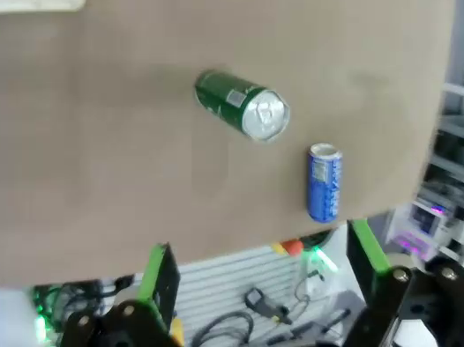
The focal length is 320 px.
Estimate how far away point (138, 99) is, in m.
0.37
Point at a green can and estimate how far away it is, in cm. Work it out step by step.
Pixel: (242, 104)
Edge pixels: (228, 123), (254, 83)
Span in the image = √((254 − 228)² + (123 − 83)²) = 48 px
True span ≈ 4.7 cm
Distance from the camera = focal length × true span / span in the image = 320 × 4.7 / 48 = 31.3 cm
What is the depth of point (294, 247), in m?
0.64
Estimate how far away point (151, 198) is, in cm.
41.5
